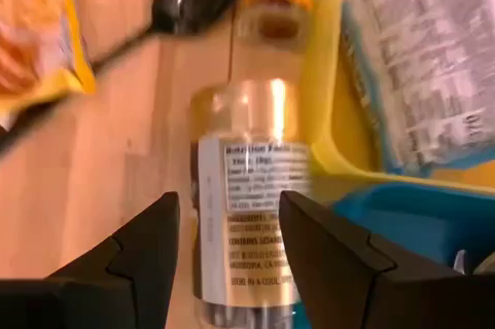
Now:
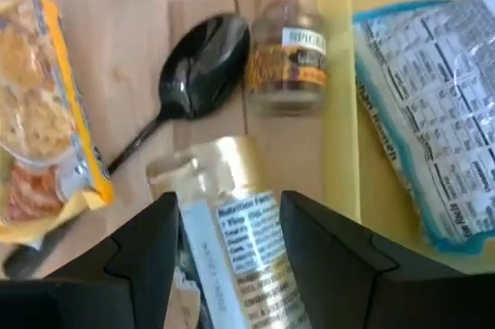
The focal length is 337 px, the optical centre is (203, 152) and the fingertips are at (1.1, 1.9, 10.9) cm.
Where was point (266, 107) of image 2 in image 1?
[253, 29]
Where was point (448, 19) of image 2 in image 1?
out of view
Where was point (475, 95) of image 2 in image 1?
[442, 29]
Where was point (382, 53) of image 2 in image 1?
out of view
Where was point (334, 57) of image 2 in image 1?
out of view
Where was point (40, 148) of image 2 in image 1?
[26, 19]
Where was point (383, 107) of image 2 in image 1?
[361, 42]
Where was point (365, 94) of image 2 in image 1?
[346, 32]
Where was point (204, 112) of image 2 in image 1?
[194, 26]
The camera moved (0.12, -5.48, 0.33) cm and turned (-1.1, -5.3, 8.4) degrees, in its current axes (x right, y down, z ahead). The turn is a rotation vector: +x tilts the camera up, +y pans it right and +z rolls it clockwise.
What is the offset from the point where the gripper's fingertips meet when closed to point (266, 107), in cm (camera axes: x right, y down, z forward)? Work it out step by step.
Same point in image 1: (253, 29)
Lens distortion: small
Without the rotation = (253, 29) rotated by (1.1, 5.3, -8.4) degrees = (266, 11)
Parallax in y = 11 - 107 = -96 px
Pixels from centre = 11 - 152 = -141 px
Depth = (focal length * move down - pixels from centre * move ahead) / parallax = (337 * (-5.48) - (-141) * 0.33) / (-96) = (-1846.76 - (-46.53)) / (-96) = -1800.23 / (-96) = 18.8 cm
Right of the camera = (x - centre x) * depth / focal length = (266 - 203) * 18.8 / 337 = 3.5 cm
Down from the camera = (y - centre y) * depth / focal length = (107 - 152) * 18.8 / 337 = -2.5 cm
Offset = (right, down, depth) - fingertips = (3.5, -2.5, 18.8) - (1.1, 1.9, 10.9) = (2.4, -4.4, 7.9) cm
Between the fingers? no
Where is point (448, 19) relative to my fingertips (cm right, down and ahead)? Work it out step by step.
Same point in image 1: out of view, so can't triangulate
Estimated depth ≈ 15.2 cm
Right of the camera ≈ 11.2 cm
Down from the camera ≈ -6.1 cm
Offset = (right, down, depth) - fingertips = (11.2, -6.1, 15.2) - (1.1, 1.9, 10.9) = (10.1, -8.0, 4.3) cm
Between the fingers? no
